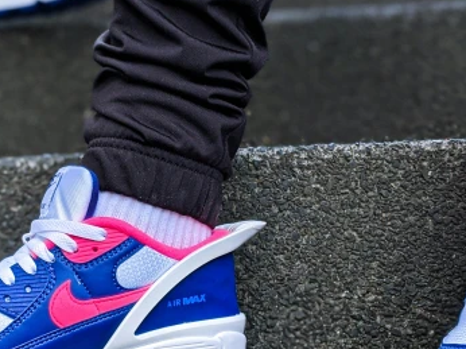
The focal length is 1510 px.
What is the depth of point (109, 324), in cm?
102.1
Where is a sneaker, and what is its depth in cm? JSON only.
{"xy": [61, 329], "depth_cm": 101.1}
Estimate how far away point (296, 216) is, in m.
1.118
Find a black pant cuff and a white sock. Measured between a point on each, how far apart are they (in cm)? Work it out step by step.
Black pant cuff: at (156, 178), depth ≈ 100.6 cm
White sock: at (152, 220), depth ≈ 102.1 cm
Gap in the image plane ≈ 2.8 cm
Depth gap = 102.1 - 100.6 = 1.5 cm
Total distance = sqrt(gap in the image plane^2 + depth gap^2) = sqrt(2.8^2 + 1.5^2) = 3.2 cm
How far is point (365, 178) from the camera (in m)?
1.114
